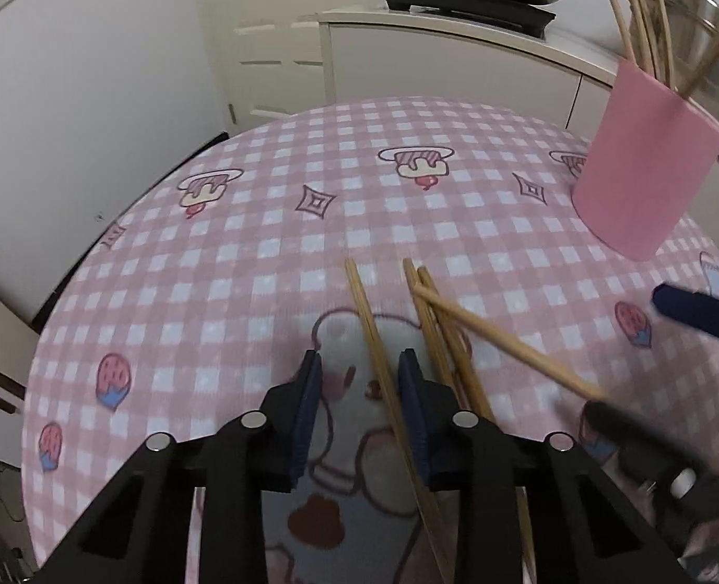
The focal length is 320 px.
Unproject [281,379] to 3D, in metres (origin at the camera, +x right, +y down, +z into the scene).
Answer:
(-0.032, 0.036, 0.125)

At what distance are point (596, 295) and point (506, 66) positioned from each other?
0.341m

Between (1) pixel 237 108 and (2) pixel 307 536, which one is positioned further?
(1) pixel 237 108

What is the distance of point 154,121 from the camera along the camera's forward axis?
1058mm

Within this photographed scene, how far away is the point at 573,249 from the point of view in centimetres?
15.8

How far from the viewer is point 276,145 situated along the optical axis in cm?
22.7

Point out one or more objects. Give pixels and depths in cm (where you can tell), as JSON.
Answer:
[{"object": "pink holder", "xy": [644, 166]}, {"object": "white counter", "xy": [462, 57], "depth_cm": 32.9}, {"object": "pink checked tablecloth", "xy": [233, 249], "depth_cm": 16.7}, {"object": "door", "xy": [274, 36], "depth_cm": 88.8}]

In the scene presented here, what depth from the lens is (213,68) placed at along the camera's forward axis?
3.667 feet

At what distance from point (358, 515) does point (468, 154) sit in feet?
0.741

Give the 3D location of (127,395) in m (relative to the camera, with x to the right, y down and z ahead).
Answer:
(-0.110, 0.050, 0.119)

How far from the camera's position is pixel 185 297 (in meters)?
0.150

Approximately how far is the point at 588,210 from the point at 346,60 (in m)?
0.434

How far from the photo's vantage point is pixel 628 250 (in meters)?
0.150

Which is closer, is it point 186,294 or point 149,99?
point 186,294

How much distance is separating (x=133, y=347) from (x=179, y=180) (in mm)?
141

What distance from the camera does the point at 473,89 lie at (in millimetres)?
359

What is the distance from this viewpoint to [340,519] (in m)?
0.094

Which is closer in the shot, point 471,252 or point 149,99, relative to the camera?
point 471,252
